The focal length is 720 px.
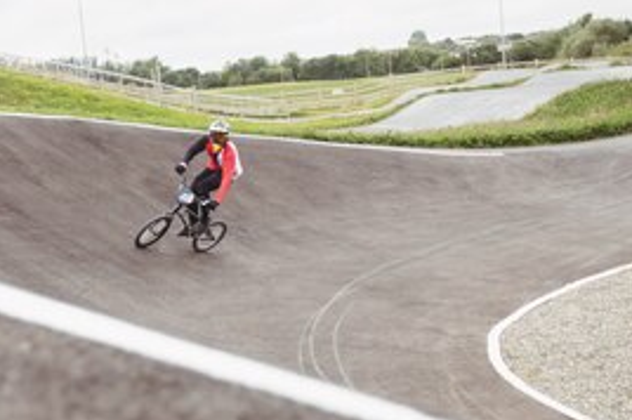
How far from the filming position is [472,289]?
14.5 m

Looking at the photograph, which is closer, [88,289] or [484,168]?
[88,289]

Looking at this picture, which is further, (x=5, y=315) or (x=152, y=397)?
(x=5, y=315)

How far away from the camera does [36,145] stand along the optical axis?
1822 centimetres

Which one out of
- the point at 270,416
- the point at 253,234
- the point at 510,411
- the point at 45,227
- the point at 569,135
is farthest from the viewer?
the point at 569,135

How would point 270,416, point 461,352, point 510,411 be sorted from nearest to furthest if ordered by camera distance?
point 270,416 < point 510,411 < point 461,352

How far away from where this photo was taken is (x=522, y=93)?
44.8 meters

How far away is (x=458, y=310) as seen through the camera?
13138mm

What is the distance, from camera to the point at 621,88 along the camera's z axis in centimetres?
4112

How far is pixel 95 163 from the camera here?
61.2 ft

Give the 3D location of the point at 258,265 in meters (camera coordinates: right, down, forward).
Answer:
(-1.27, 1.19, 15.42)

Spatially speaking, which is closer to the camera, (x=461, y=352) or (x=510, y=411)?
(x=510, y=411)

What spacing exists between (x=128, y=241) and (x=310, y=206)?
6745mm

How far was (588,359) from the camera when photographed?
36.1ft

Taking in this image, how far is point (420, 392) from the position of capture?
31.1ft

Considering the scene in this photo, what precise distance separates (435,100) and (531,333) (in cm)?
3677

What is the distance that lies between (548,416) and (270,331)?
13.8 ft

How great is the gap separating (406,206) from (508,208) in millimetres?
3101

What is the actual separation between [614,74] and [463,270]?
34.5m

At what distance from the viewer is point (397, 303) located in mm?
13407

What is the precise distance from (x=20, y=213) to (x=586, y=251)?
41.7 feet

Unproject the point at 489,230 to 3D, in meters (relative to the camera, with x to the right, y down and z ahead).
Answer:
(4.55, 0.54, 19.88)

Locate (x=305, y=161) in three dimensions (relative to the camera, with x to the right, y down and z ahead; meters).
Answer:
(-0.40, -1.55, 23.24)
